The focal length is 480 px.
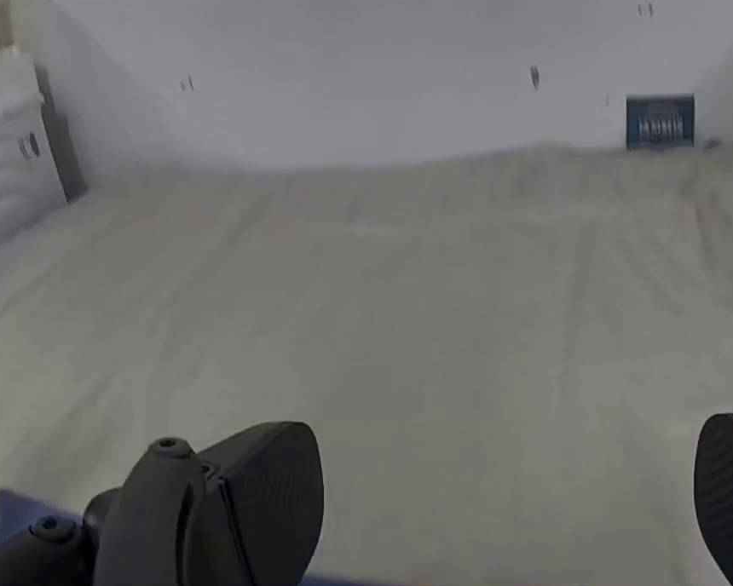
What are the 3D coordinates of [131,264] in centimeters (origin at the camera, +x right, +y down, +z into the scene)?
(-46.7, -3.7, 91.0)

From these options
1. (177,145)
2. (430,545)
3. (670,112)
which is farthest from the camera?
(177,145)

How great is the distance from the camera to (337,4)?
40.97 inches

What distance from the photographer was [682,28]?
81.3 centimetres

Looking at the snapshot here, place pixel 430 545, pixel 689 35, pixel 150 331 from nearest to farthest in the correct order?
pixel 430 545 < pixel 150 331 < pixel 689 35

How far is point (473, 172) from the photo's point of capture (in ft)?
3.270

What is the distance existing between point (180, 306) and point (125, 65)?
1023 mm

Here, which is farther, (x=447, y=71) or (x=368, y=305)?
(x=447, y=71)

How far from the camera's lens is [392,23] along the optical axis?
102.7 centimetres

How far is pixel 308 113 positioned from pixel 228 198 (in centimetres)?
31.1

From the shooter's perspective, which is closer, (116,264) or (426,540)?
(426,540)

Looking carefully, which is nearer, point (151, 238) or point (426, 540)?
point (426, 540)

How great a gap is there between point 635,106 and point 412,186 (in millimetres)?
574

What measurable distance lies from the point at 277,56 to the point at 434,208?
0.652m

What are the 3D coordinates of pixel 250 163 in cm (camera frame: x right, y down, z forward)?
(-34.6, -35.4, 135.7)

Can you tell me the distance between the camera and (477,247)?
715mm

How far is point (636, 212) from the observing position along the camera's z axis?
68.3 centimetres

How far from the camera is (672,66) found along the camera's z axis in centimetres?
86.9

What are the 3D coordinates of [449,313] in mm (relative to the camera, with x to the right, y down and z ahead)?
(102, 26, 602)

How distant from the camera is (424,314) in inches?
24.12

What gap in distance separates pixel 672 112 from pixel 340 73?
0.835 metres

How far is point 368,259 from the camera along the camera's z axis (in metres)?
0.755

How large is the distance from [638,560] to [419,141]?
105.6cm
